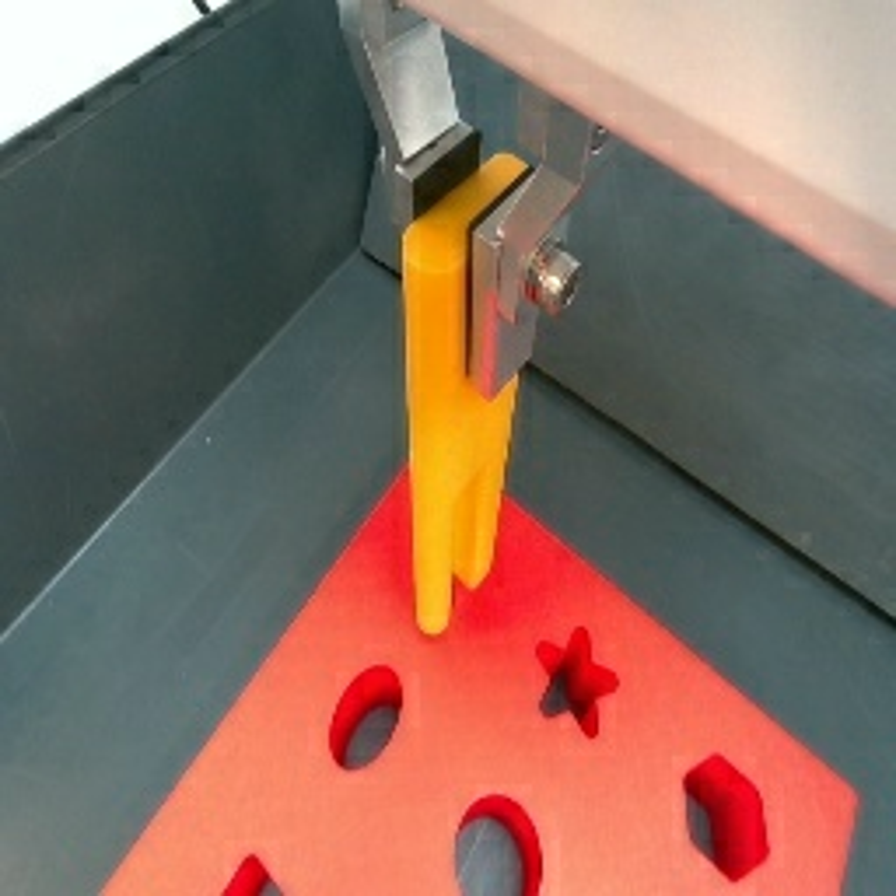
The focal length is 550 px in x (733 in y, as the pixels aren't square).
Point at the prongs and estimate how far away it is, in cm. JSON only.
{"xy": [442, 600], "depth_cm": 22.5}
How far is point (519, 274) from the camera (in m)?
0.115
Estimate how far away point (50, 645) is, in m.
0.300
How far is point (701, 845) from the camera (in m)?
0.258
